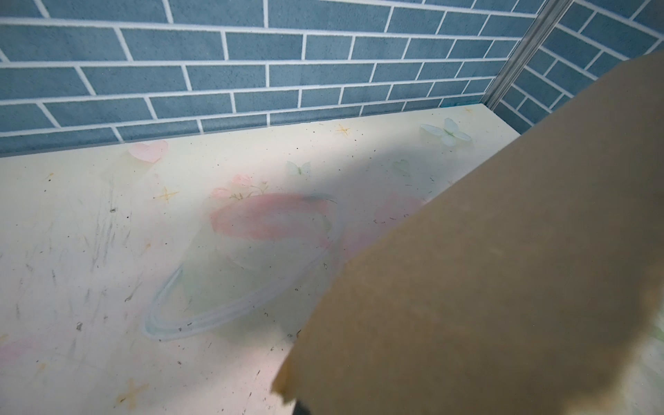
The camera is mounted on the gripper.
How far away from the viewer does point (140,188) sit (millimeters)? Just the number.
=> 324
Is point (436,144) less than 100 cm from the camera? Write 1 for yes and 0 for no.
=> 1
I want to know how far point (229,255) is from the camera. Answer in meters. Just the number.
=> 0.291
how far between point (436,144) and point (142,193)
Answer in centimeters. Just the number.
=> 53.9
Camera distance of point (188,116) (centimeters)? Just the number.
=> 40.7
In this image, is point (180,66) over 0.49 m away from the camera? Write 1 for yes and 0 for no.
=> 0
